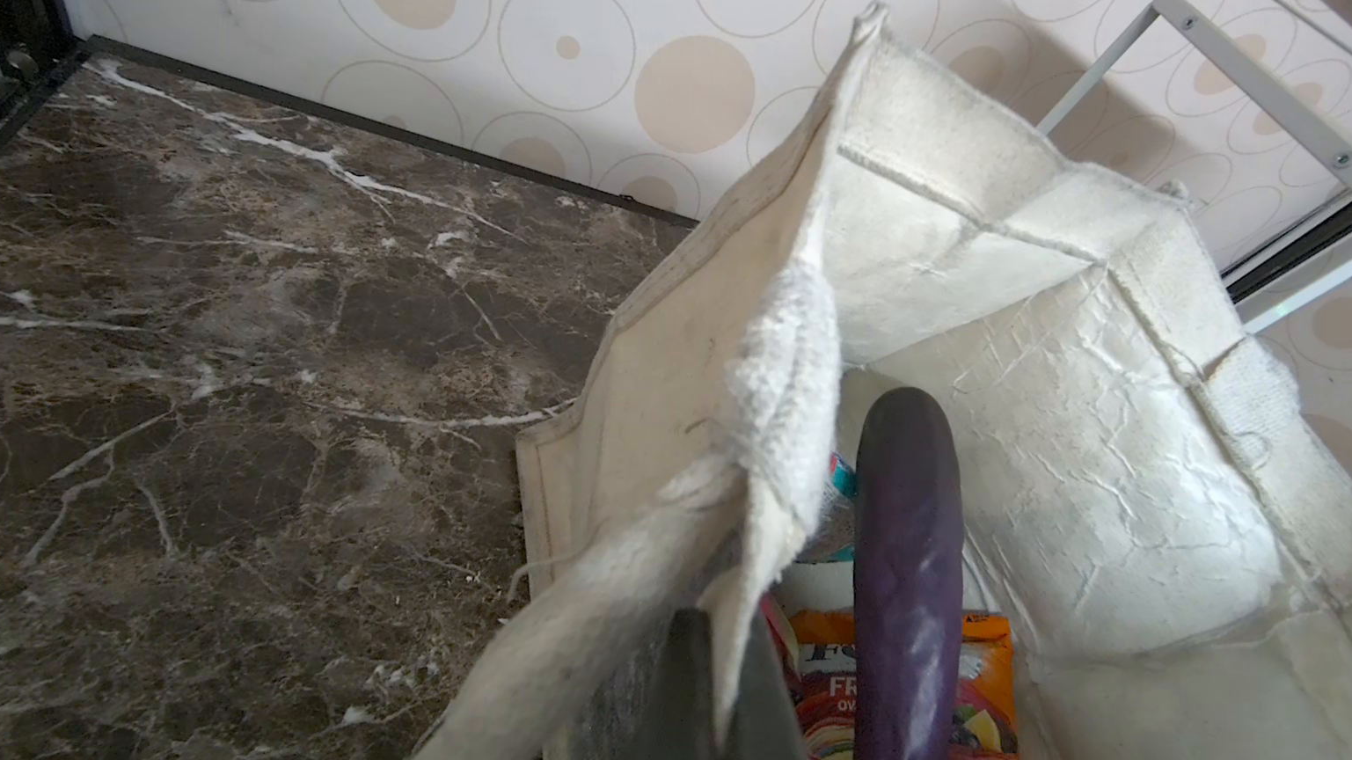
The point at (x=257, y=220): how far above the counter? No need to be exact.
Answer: 0 cm
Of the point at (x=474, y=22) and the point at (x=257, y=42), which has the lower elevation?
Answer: the point at (x=257, y=42)
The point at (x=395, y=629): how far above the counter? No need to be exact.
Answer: 0 cm
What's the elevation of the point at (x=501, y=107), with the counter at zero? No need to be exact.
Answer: 3 cm
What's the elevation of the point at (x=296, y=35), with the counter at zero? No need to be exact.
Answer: 3 cm
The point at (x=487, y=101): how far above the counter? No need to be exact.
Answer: 3 cm
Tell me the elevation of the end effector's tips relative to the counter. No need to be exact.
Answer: 25 cm
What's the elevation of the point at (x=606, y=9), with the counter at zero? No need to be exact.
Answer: 13 cm
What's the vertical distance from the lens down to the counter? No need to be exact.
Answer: 34 cm
